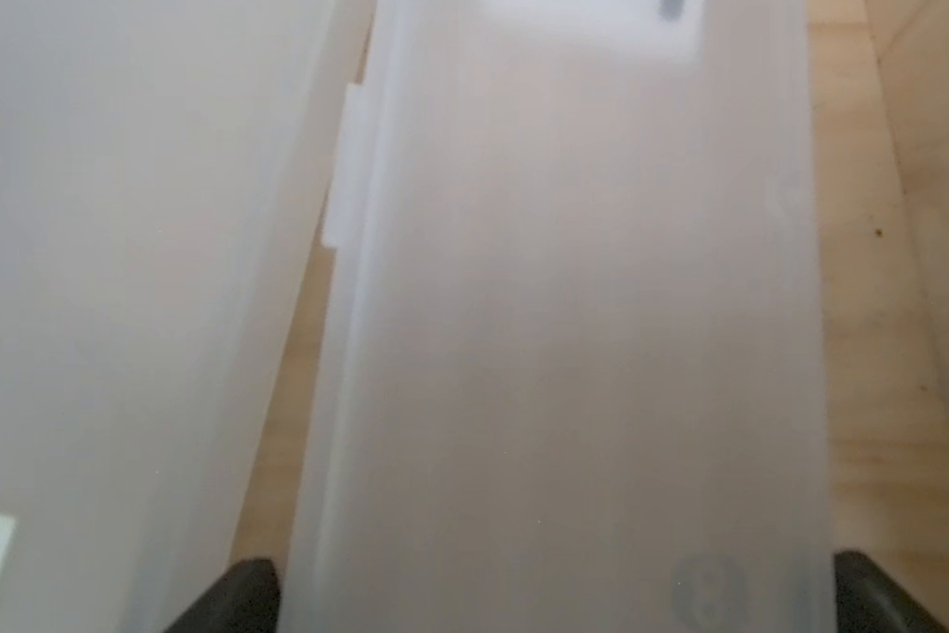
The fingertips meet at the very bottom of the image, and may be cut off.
Query: Gripper vs the barcode label @ (52,163) in the camera picture: move up or move down to point straight at it?
Result: Direction: up.
Query: What direction, left or right, puts the gripper in line with the barcode label @ (52,163)?
Result: Looks like left.
Query: Teleop check — nudging the hand 4.2 cm forward, would it still be short of the barcode label @ (52,163)? (Y/N)
Result: N
